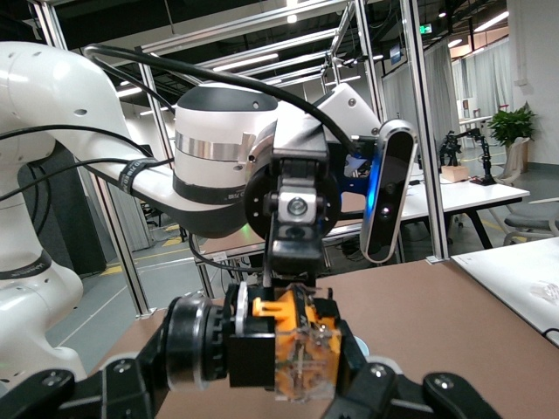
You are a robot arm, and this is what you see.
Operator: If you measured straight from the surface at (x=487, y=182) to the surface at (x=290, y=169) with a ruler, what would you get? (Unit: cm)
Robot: 245.7 cm
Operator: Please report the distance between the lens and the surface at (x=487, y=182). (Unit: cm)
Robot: 223.9 cm
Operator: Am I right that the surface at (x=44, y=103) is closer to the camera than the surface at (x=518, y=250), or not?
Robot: yes
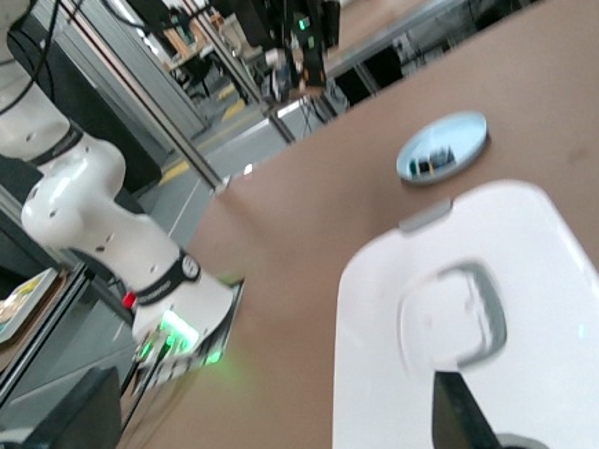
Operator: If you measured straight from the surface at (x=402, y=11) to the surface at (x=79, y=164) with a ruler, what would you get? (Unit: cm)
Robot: 159.8 cm
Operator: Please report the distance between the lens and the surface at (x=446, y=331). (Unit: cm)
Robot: 47.3 cm
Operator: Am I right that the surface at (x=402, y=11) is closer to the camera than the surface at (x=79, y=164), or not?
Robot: no
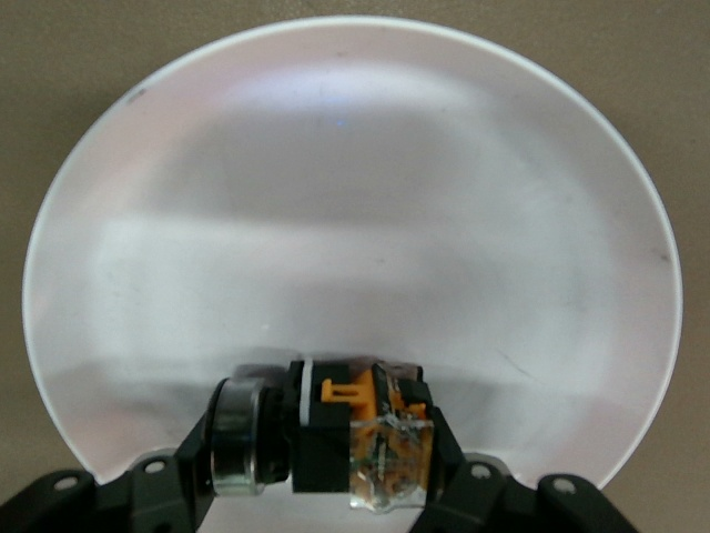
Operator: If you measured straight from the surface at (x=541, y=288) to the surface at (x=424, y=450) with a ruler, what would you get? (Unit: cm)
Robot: 5.9 cm
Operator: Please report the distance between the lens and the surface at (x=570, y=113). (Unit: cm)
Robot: 10.1 cm
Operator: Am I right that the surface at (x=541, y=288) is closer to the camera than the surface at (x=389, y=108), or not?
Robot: no
